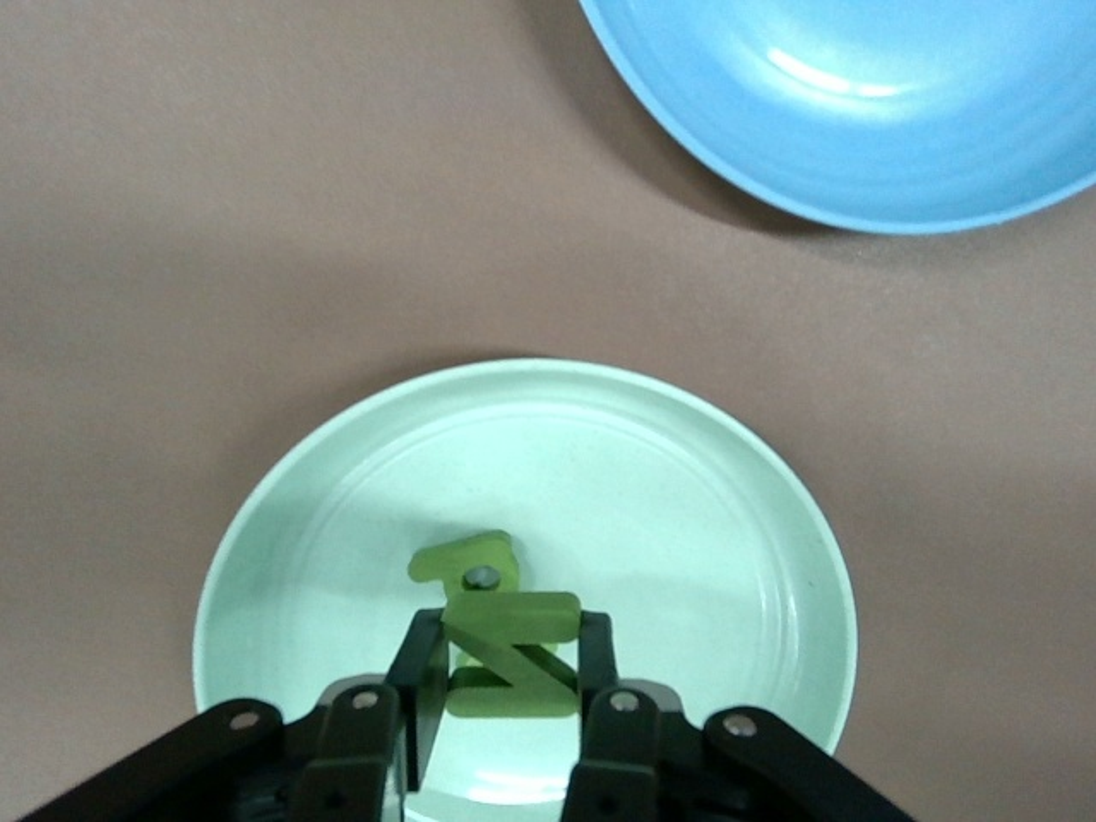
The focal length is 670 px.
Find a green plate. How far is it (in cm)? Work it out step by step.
Position in the image: (641, 504)
Opposite edges: (228, 529), (843, 564)
Span in the image = √((843 - 228)² + (564 - 529)²) = 616 px
True span ≈ 17.4 cm
Distance = focal length · true span / span in the image = 670 · 17.4 / 616 = 18.9 cm
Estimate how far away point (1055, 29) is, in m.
0.184
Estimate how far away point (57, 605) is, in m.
0.209
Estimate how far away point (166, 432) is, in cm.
19.9
